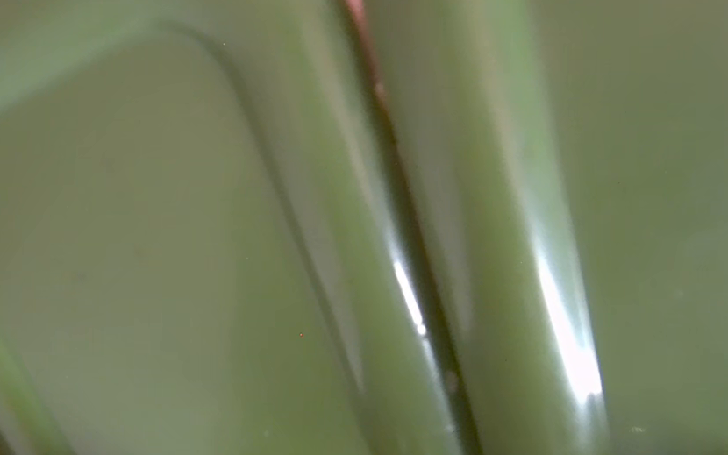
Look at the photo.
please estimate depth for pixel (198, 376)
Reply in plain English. Approximately 0.073 m.
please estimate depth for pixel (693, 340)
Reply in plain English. Approximately 0.069 m.
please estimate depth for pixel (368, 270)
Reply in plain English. Approximately 0.066 m.
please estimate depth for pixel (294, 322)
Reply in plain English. Approximately 0.070 m.
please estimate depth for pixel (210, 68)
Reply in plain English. Approximately 0.061 m.
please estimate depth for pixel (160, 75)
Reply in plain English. Approximately 0.061 m.
